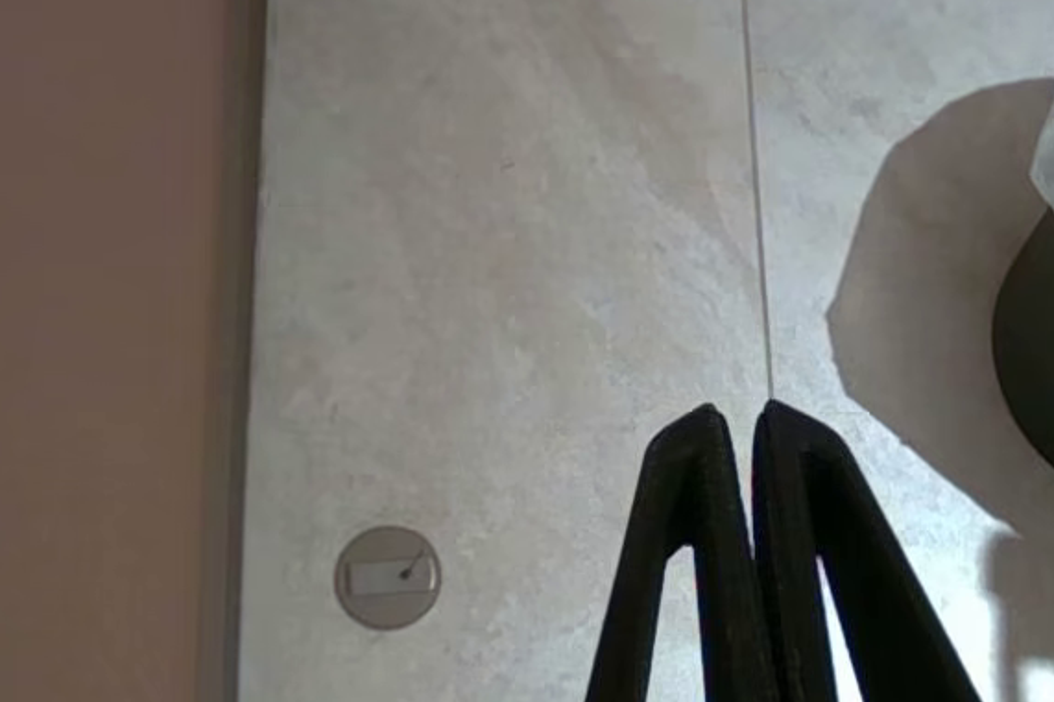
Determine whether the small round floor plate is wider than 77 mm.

no

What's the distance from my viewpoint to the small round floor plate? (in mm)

around 662 mm

